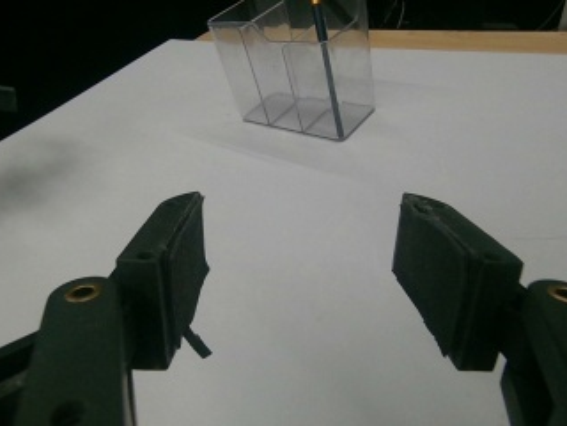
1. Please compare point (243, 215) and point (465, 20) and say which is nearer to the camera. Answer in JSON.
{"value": "point (243, 215)"}
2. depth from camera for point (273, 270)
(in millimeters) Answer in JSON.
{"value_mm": 247}
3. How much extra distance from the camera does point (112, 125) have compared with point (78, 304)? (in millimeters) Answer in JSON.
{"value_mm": 411}
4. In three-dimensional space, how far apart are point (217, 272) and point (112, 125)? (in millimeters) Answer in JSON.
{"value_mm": 316}
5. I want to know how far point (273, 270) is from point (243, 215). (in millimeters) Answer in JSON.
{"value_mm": 63}
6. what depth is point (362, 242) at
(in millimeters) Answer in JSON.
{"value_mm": 246}
